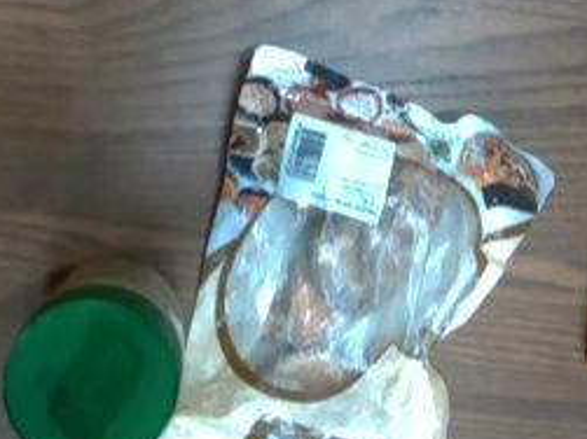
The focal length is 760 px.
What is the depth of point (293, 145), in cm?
34.5
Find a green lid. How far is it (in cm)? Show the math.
Location: (97, 353)
Edge pixels: (17, 339), (170, 415)
Size in pixels = √((170 - 17)² + (415 - 339)²) = 171 px
Real size ≈ 6.3 cm
Depth = focal length × real size / size in pixels = 760 × 6.3 / 171 = 28.0 cm
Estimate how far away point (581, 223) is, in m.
0.388
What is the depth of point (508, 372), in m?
0.387
